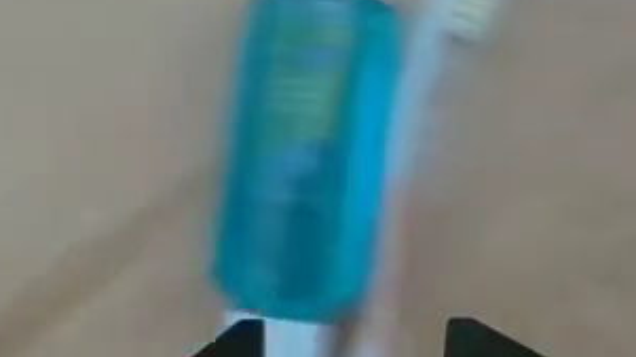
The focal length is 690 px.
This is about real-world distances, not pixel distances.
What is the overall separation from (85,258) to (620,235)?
0.12 meters

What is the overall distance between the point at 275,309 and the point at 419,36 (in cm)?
7.0

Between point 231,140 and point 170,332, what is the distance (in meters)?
0.05

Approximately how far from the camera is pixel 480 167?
15.6 centimetres

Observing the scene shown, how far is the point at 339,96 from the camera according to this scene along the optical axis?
0.454ft

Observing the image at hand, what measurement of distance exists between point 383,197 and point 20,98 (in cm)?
8.8

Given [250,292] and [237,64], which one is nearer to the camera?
[250,292]

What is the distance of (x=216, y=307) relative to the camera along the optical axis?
0.509 ft

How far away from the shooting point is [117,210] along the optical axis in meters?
0.16

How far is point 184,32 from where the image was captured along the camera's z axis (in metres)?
0.16

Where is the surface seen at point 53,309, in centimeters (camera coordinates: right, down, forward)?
(-6.2, 3.1, 15.6)

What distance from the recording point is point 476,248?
0.15m

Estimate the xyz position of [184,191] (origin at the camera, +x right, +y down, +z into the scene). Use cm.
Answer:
(-3.1, 0.3, 15.8)

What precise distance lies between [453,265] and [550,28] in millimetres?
58

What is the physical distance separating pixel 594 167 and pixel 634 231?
17 millimetres

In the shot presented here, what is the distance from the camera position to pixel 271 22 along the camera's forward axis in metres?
0.14

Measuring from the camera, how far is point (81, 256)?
157mm

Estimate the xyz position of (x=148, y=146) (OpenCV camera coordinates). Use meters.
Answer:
(-0.039, -0.007, 0.159)

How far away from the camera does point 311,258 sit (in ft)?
0.44
